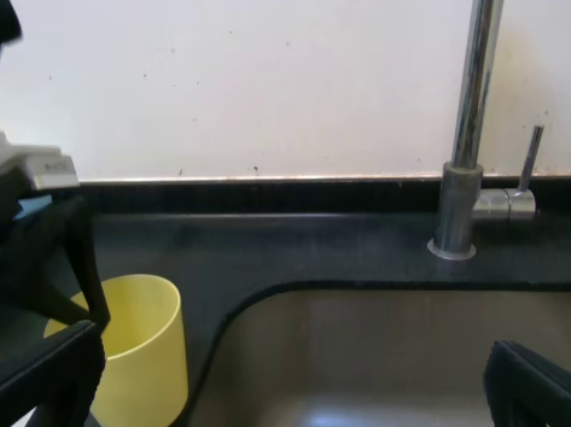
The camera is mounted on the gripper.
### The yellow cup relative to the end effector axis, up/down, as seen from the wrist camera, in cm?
12.3 cm down.

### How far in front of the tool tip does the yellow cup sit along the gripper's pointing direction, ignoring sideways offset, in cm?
7.8 cm.

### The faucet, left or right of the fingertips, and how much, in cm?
17.2 cm to the right.

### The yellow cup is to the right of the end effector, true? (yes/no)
No.

